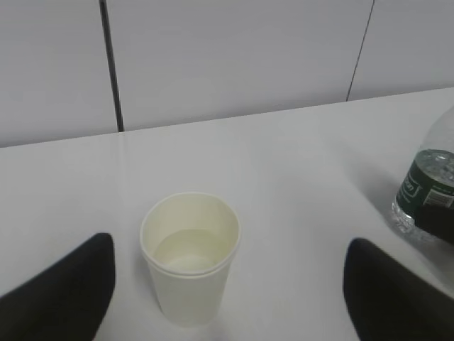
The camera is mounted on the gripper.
Q: What size is the cup along its longest edge? Tell me briefly.
A: Roughly 95 millimetres at its longest.
Q: Distance from the bottle at (428, 185) to the cup at (191, 230)? Tell me briefly.
A: Roughly 219 millimetres.
Q: For a two-finger grasp, how wide is the cup? Tell me briefly.
A: My estimate is 62 millimetres.
